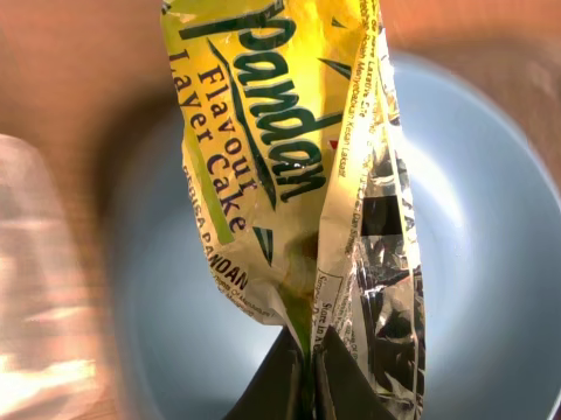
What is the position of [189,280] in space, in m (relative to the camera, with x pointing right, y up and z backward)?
(-0.042, -0.033, -0.181)

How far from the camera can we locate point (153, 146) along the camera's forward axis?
0.207 m

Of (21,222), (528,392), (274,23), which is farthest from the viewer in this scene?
(21,222)

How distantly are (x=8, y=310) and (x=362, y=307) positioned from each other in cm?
17.6

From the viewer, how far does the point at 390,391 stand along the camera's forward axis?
0.095 metres

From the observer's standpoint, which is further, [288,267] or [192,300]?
[192,300]

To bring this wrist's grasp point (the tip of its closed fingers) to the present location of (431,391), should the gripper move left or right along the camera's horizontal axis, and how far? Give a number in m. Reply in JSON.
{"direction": "right", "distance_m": 0.075}

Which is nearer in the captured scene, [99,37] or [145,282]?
[145,282]

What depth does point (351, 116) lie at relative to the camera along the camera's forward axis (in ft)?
0.262

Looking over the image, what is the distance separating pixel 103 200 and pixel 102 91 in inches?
2.35

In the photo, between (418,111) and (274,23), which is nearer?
(274,23)

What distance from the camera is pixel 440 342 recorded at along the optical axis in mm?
203

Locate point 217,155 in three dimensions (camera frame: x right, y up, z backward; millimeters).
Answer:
(-15, 13, -90)

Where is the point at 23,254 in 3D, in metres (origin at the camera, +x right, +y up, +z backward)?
(-0.123, -0.022, -0.189)

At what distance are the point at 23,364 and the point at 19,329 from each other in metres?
0.016

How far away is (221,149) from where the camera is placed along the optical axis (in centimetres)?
9.0

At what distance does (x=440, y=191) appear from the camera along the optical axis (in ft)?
0.680

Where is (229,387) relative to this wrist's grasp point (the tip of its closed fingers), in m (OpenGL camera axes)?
(-0.029, -0.050, -0.085)

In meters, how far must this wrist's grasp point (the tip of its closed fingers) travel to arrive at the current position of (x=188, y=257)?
0.101

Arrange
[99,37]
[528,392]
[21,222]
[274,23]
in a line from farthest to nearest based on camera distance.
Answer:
[99,37] → [21,222] → [528,392] → [274,23]

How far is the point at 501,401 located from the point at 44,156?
0.846 feet

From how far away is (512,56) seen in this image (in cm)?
23.5

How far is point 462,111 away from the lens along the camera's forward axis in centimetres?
17.8

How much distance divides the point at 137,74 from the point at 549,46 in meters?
0.265

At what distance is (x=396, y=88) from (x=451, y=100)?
0.088 feet

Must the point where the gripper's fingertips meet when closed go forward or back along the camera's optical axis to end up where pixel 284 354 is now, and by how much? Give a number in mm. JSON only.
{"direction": "back", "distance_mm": 20}

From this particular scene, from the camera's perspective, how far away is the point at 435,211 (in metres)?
0.210
